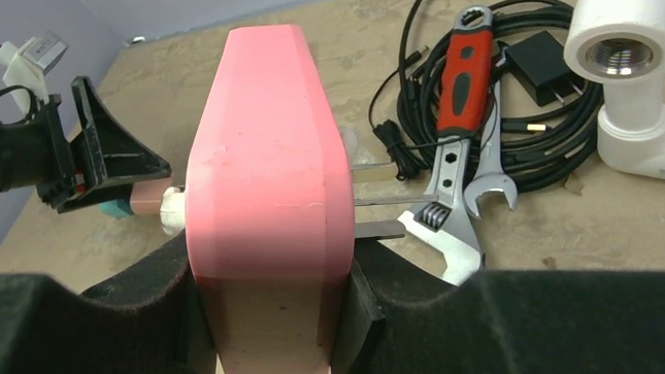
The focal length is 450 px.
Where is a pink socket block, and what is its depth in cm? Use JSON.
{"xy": [269, 183], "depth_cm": 8.0}
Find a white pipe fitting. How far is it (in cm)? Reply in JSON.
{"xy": [622, 54], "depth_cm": 18.2}
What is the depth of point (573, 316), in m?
0.034
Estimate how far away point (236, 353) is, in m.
0.098
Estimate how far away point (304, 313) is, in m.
0.088
